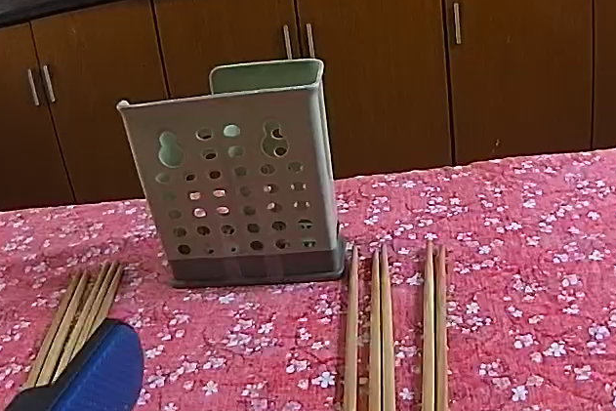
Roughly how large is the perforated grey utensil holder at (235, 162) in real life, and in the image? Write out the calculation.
Real size ≈ 15.7 cm
Edges: (218, 68), (243, 283)
Apparent size = √((243 - 218)² + (283 - 68)²) = 216 px
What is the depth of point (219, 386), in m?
0.321
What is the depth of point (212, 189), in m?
0.392
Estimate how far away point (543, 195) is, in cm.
50.7
